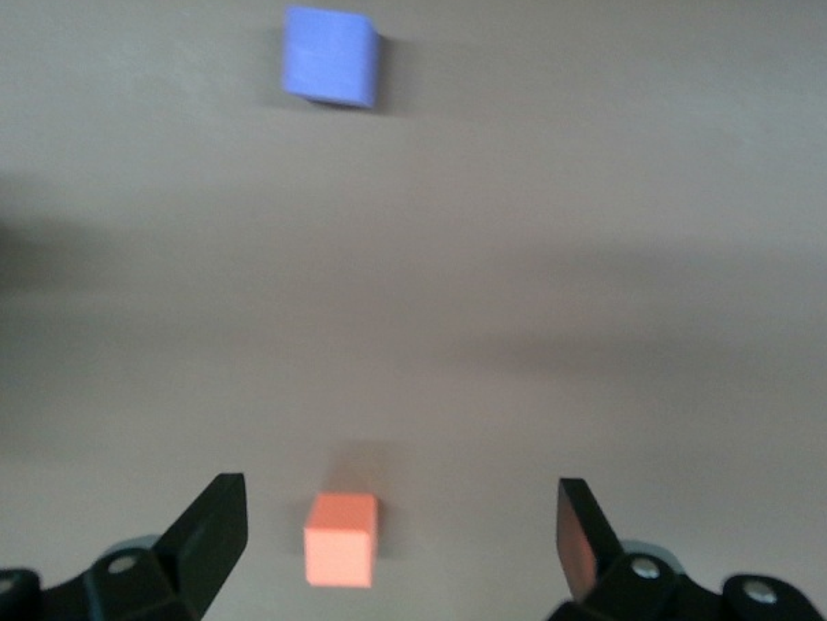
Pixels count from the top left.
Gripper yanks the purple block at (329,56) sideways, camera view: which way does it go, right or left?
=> right
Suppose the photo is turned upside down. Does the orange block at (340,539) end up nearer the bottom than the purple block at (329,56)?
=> no
